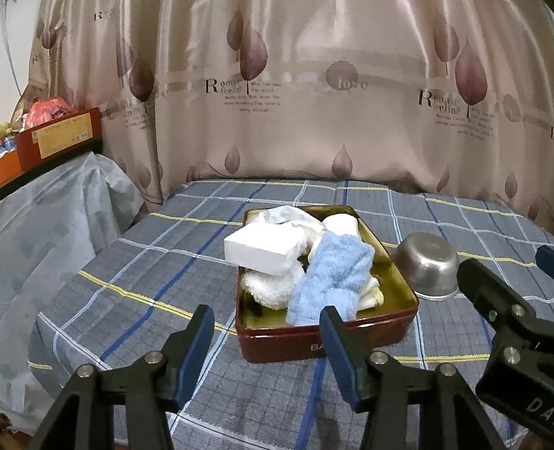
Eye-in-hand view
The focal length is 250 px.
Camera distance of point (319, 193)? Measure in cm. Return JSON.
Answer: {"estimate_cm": 55.3}
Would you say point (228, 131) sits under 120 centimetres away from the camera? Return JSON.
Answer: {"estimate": true}
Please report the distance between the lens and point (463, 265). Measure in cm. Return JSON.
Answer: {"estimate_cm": 9.7}
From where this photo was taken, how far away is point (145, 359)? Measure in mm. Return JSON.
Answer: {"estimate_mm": 66}
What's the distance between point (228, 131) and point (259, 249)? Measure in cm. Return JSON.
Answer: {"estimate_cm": 47.7}
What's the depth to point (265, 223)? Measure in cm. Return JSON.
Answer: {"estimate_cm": 28.7}
